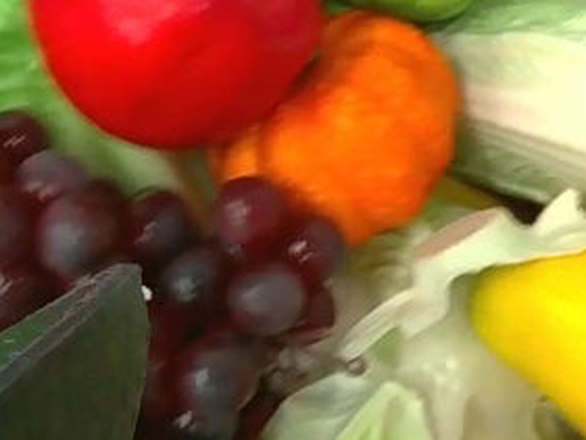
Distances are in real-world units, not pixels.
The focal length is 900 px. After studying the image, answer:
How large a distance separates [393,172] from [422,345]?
52mm

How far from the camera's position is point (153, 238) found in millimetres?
252

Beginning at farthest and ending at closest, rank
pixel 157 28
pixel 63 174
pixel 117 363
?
1. pixel 63 174
2. pixel 157 28
3. pixel 117 363

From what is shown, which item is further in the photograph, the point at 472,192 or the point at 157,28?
the point at 472,192

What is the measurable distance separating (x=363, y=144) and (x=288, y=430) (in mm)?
85

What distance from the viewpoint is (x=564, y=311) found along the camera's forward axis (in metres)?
0.25

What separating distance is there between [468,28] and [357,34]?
0.155 feet

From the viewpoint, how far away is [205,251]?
25.4 centimetres

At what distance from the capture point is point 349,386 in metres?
0.26

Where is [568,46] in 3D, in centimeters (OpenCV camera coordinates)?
(8.5, -5.3, 26.7)

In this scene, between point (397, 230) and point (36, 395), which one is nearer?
point (36, 395)

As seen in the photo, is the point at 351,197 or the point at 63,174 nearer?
the point at 63,174

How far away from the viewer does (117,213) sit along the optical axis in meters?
0.24

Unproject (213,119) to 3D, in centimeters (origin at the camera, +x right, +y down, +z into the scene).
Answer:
(-2.0, -2.7, 24.3)

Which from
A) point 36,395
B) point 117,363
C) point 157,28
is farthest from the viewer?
point 157,28

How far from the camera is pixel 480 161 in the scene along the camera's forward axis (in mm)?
306

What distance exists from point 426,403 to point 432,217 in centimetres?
6.4

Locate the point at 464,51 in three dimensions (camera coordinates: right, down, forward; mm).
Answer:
(58, -57, 299)

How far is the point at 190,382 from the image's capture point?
0.23m

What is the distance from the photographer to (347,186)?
26.4cm

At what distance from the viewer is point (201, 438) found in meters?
0.24

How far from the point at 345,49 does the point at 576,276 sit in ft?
0.32

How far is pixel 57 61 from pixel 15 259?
0.05m
